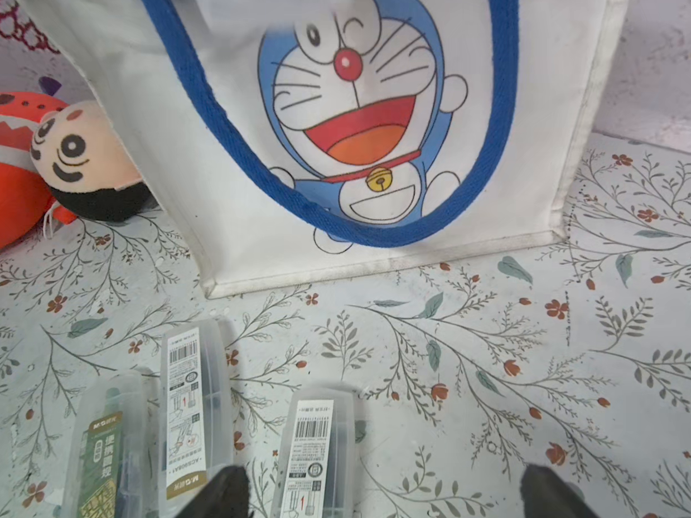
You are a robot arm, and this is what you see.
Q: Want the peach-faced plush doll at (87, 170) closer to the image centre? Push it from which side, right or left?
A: left
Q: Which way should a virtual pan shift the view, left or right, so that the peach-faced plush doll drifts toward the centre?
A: left
